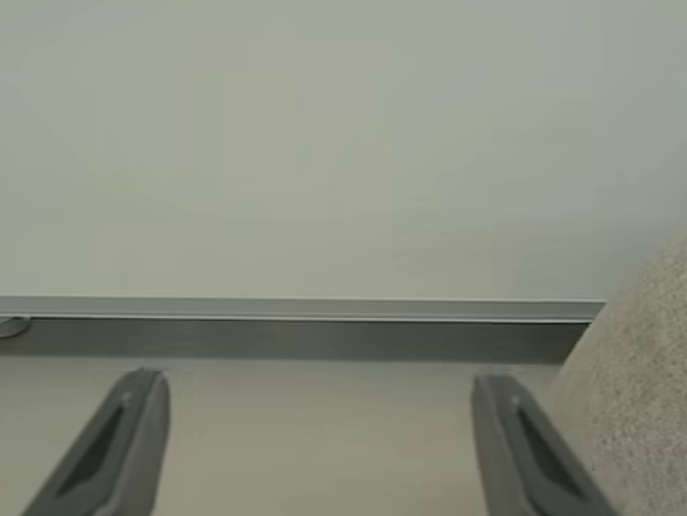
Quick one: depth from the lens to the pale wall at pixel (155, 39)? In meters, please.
0.44 meters
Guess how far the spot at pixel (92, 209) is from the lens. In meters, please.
0.51 meters
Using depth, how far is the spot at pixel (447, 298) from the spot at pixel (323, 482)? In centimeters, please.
16 centimeters
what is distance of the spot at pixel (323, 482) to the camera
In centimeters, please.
51 centimeters
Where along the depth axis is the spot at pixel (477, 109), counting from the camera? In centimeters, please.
47 centimeters
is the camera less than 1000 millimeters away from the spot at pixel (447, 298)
yes
